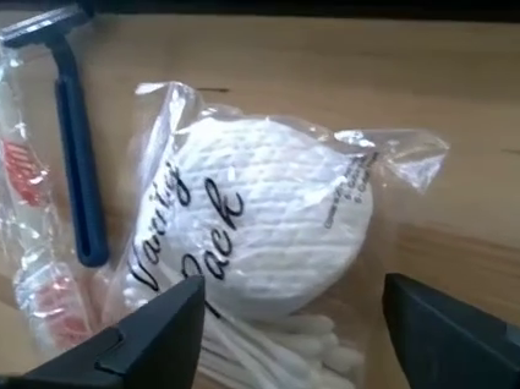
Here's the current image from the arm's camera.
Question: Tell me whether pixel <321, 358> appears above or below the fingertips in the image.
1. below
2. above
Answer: 1

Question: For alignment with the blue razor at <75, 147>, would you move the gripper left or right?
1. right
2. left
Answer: 2

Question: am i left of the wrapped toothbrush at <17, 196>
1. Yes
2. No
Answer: 2

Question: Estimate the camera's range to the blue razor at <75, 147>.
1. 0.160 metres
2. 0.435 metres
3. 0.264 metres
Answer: 1

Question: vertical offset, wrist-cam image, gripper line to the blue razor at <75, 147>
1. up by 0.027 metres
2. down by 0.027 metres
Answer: 1

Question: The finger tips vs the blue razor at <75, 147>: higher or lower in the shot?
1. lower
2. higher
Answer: 1

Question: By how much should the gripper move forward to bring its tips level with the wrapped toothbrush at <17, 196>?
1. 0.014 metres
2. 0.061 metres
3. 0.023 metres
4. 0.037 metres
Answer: 2

